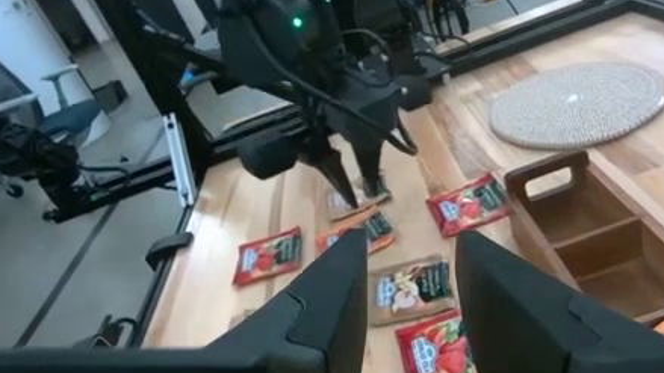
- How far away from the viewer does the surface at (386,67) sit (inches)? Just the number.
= 29.4
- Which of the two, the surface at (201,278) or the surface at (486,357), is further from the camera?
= surface at (201,278)
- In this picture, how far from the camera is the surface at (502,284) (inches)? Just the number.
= 3.0
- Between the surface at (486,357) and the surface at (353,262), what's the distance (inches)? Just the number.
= 1.1
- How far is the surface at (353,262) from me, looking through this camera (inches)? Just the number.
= 3.5
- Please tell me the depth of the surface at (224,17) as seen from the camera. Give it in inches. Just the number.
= 13.6
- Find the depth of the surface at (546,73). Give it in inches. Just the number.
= 25.0
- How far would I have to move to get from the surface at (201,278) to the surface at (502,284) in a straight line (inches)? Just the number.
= 20.5
